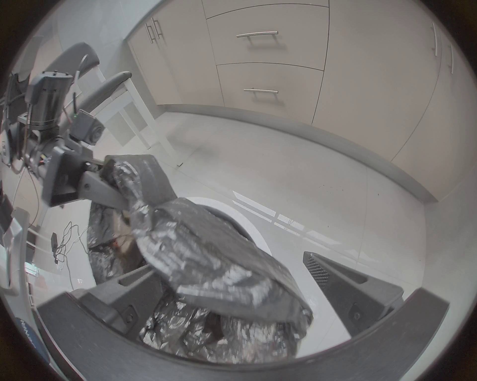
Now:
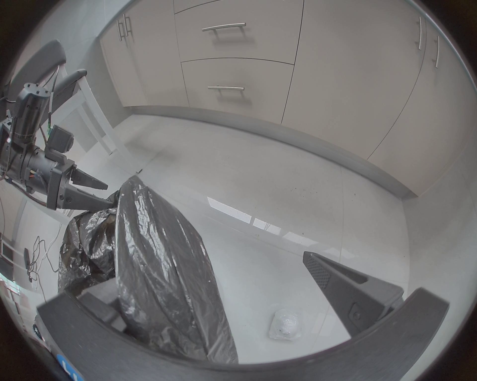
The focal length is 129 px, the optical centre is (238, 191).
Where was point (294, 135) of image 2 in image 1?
[323, 135]
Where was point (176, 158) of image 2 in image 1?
[214, 154]
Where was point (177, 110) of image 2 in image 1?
[211, 108]
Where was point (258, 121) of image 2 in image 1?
[290, 121]
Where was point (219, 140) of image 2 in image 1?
[253, 138]
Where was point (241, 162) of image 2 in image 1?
[274, 159]
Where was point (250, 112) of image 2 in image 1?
[283, 113]
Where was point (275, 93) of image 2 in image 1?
[307, 97]
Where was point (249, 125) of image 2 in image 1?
[281, 125]
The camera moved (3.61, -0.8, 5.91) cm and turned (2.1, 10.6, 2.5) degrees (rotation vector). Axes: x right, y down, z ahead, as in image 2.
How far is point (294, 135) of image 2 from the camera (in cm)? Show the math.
In image 1: (323, 135)
Lens distortion: too large to triangulate
Depth ≈ 50.2 cm
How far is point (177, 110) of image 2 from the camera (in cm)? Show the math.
In image 1: (211, 108)
Lens distortion: too large to triangulate
Depth ≈ 66.1 cm
